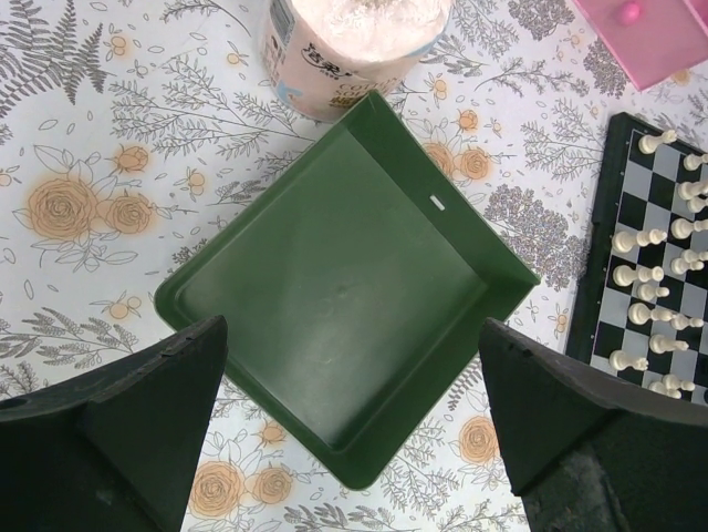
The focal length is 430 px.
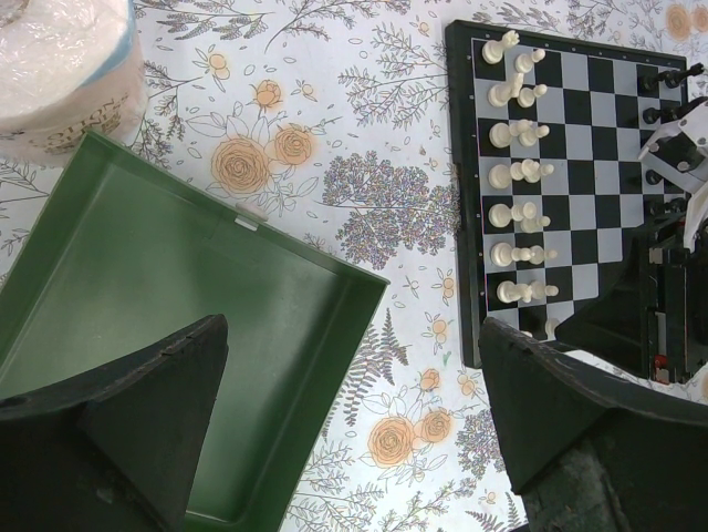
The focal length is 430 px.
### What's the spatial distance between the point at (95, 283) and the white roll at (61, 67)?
Around 13.9 cm.

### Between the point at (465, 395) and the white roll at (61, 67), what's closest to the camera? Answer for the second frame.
The white roll at (61, 67).

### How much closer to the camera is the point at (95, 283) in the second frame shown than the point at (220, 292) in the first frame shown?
4.6 cm.

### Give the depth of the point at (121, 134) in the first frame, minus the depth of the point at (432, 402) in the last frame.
-5.4 cm.

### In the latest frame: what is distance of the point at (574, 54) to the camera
Around 38.6 cm.

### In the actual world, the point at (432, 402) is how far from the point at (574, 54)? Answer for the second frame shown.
Around 33.3 cm.

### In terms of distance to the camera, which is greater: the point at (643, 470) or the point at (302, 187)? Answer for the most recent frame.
The point at (302, 187).

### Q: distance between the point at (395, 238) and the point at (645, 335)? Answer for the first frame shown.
Around 26.3 cm.

